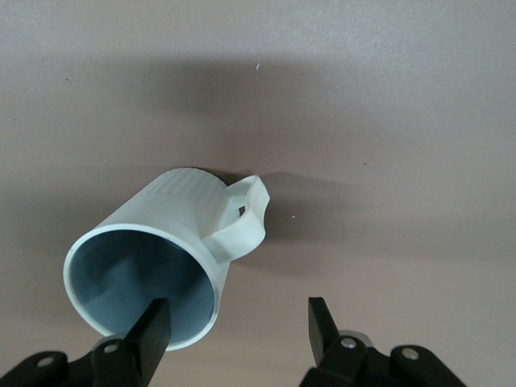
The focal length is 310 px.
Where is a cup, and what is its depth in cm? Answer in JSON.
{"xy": [181, 231], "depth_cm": 15.2}
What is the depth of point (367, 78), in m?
0.198
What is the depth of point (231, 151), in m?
0.225
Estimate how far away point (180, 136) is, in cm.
22.4
